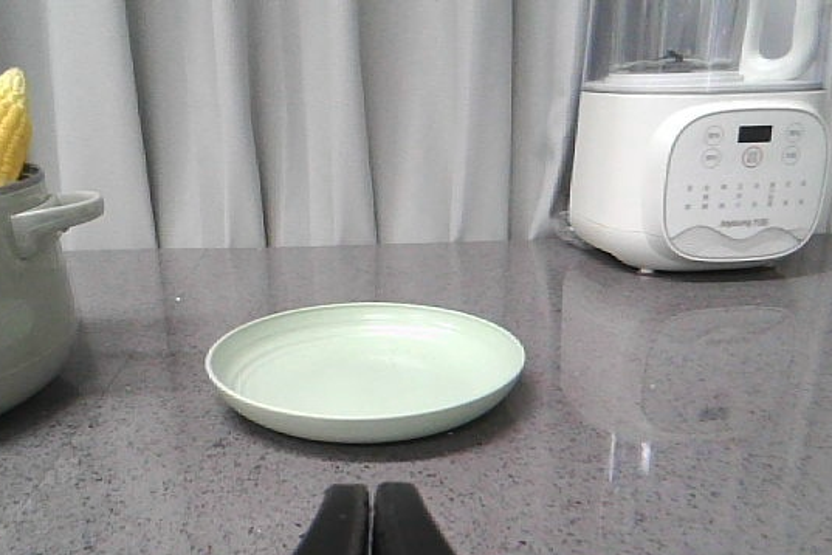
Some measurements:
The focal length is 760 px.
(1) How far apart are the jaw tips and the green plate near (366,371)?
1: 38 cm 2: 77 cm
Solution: 1
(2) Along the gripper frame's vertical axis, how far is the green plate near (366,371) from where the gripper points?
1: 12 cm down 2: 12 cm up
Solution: 1
